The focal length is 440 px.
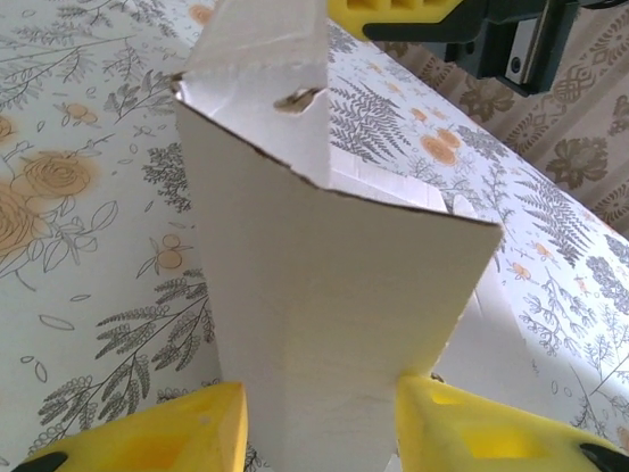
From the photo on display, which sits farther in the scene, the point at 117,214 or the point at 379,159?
the point at 379,159

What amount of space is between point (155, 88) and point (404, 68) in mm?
341

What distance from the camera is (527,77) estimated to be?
169 mm

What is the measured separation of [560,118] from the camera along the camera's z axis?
1.724 ft

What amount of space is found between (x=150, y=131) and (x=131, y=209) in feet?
0.212

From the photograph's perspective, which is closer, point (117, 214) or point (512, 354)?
point (117, 214)

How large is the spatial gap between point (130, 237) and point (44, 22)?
0.582 feet

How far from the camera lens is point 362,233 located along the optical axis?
0.067m

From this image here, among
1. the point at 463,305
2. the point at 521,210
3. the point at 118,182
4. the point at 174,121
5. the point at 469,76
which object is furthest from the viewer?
the point at 469,76

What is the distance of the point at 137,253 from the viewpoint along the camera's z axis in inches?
7.93

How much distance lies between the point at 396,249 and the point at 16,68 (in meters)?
0.265

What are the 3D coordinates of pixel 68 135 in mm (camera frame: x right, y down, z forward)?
(-127, -52, 228)

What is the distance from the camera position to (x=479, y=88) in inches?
21.78

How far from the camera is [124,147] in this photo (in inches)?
9.48

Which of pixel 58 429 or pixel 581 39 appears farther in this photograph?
pixel 581 39

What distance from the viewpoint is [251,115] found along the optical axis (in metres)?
0.078

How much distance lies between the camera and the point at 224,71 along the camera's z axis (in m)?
0.075

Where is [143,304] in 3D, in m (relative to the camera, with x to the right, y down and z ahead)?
(-0.072, 0.029, 0.187)

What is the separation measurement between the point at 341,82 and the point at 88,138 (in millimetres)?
260

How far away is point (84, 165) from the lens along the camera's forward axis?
220 millimetres

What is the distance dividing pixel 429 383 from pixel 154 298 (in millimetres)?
140

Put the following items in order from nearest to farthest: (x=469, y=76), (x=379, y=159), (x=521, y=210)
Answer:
(x=379, y=159) < (x=521, y=210) < (x=469, y=76)

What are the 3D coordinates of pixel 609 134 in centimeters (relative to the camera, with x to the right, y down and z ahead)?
(34.0, -11.7, 50.8)
